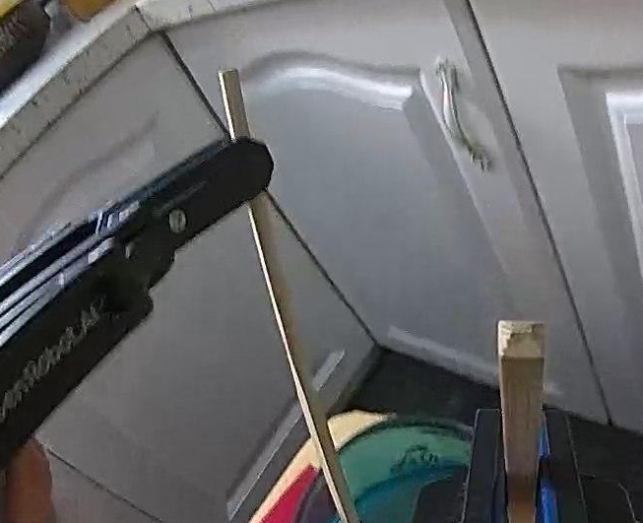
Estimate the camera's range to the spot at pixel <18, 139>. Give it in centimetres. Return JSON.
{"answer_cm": 59.5}
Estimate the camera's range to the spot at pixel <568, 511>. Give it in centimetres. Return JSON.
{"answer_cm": 8.1}
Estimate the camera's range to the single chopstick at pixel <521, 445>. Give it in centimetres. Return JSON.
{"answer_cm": 9.6}
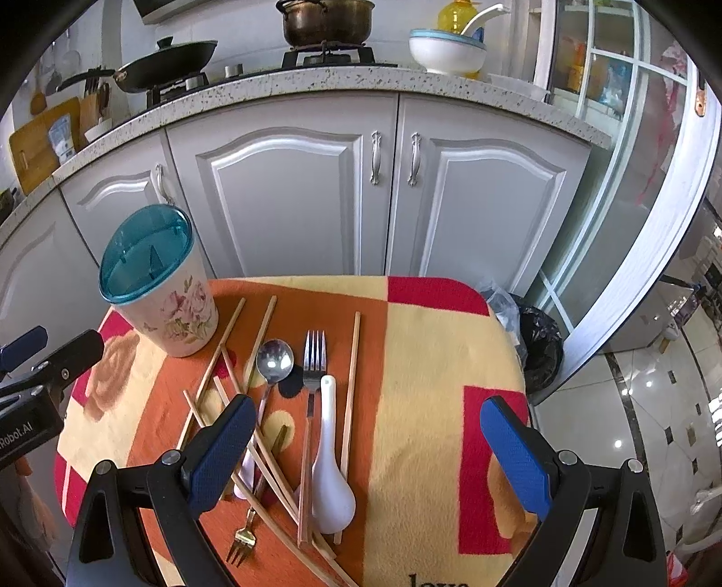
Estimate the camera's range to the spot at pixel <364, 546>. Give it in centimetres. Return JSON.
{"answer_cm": 17.0}
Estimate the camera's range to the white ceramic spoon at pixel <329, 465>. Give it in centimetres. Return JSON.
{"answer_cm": 20.6}
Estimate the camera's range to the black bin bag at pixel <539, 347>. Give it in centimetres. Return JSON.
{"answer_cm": 61.4}
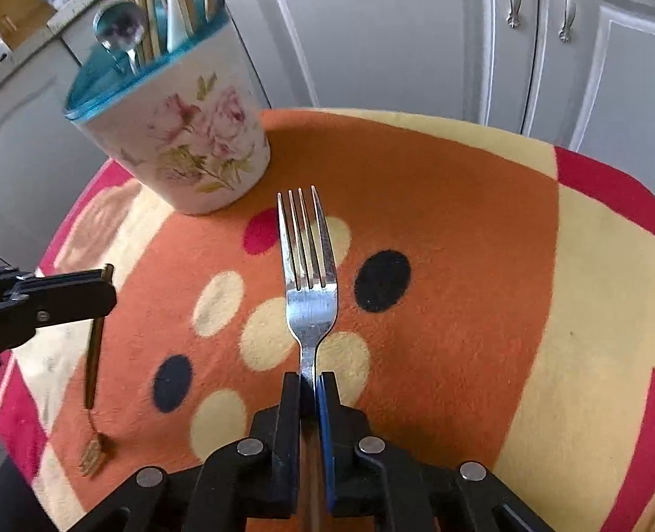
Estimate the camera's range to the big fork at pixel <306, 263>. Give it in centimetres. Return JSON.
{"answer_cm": 14.0}
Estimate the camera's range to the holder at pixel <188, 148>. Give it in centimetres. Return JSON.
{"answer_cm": 16.2}
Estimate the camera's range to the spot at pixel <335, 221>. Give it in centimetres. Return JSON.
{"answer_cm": 18.6}
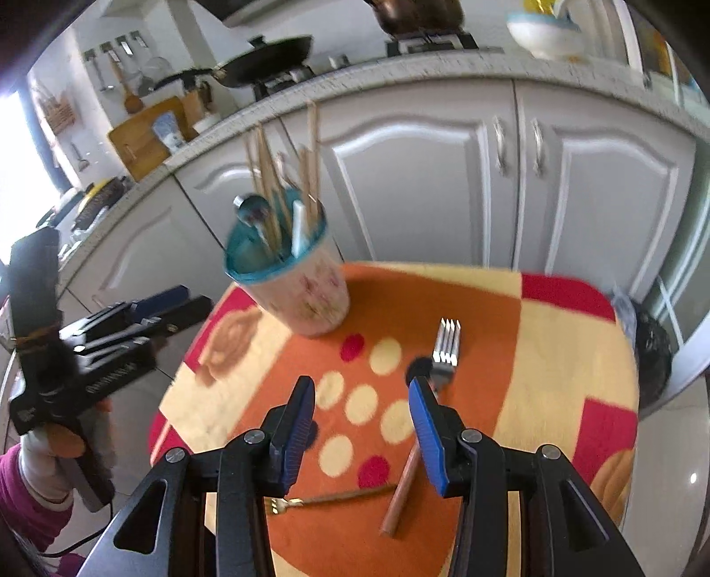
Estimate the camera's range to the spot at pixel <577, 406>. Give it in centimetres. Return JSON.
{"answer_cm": 17.6}
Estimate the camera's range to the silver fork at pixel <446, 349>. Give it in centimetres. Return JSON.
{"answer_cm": 25.1}
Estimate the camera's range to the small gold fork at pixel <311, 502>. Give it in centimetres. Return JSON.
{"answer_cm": 20.1}
